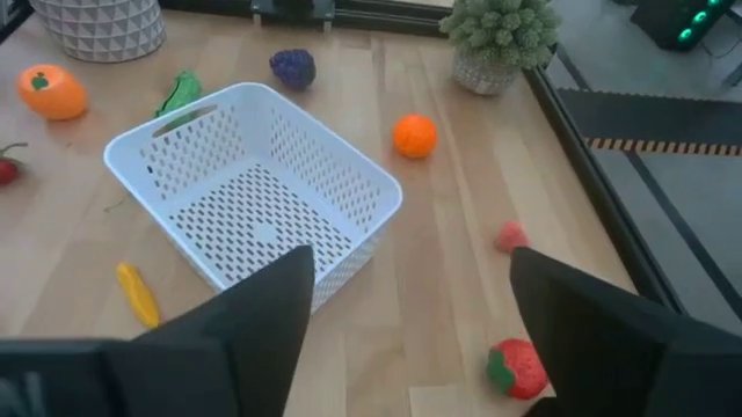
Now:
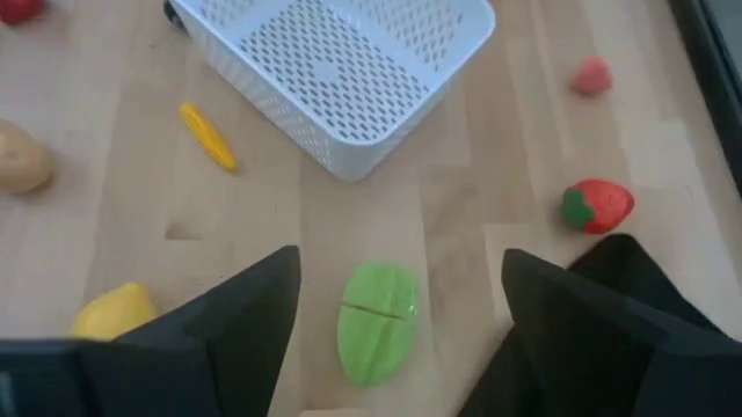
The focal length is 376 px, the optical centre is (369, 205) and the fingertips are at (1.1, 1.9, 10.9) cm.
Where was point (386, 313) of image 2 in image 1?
out of view
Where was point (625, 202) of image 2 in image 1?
[541, 366]
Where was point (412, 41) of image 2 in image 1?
[344, 206]
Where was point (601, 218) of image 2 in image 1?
[521, 382]
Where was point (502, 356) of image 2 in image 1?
out of view
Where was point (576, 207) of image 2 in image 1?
[499, 370]
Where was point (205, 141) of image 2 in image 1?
[133, 300]
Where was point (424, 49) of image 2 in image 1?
[355, 214]
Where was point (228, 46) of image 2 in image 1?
[157, 218]
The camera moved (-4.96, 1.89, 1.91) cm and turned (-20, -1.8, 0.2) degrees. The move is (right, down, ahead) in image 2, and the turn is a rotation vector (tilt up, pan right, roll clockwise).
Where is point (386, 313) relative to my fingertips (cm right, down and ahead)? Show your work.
Match in image 1: out of view, so can't triangulate
Estimated depth ≈ 23.4 cm
Right of the camera = (x − centre x) × depth ÷ focal length = (386 − 369) × 23.4 ÷ 376 = 1.1 cm
Down from the camera = (y − centre y) × depth ÷ focal length = (313 − 205) × 23.4 ÷ 376 = 6.7 cm
Offset = (right, down, depth) − fingertips = (1.1, 6.7, 23.4) − (1.1, 1.9, 10.9) = (0.0, 4.8, 12.5) cm
Would the fingertips close on that exact spot? no
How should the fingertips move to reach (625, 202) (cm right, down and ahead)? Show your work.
Match in image 1: (541, 366)
Lens distortion: small
Without the rotation = (541, 366) rotated by (20, 1.8, -0.2) degrees = (541, 227)
Parallax in x = 541 − 625 = -84 px
Pixels from centre = 541 − 369 = 172 px
Depth = (focal length × move right − pixels from centre × move ahead) ÷ parallax = (376 × (-4.96) − 172 × 1.91) ÷ (-84) = (-1864.96 − 328.52) ÷ (-84) = -2193.48 ÷ (-84) = 26.1 cm
Right of the camera ≈ 18.0 cm
Down from the camera ≈ -0.2 cm
Offset = (right, down, depth) − fingertips = (18.0, -0.2, 26.1) − (1.1, 1.9, 10.9) = (16.9, -2.1, 15.2) cm
Would the fingertips close on that exact spot? no
